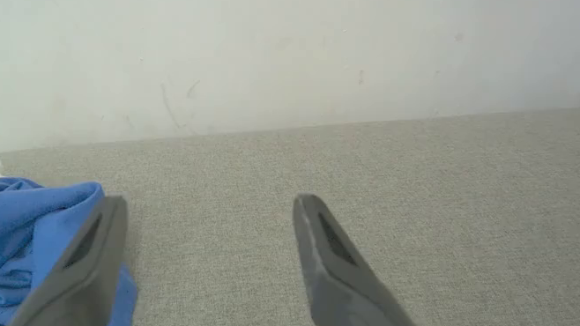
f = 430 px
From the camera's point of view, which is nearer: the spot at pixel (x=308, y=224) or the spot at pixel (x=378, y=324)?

spot at pixel (x=378, y=324)

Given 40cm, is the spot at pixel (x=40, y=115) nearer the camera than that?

No

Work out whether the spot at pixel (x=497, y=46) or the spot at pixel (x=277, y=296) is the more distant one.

spot at pixel (x=497, y=46)

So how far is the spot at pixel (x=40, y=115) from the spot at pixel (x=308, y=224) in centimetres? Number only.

57.1

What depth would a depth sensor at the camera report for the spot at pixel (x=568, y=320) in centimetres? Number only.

26.9

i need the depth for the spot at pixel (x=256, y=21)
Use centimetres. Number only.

53.2

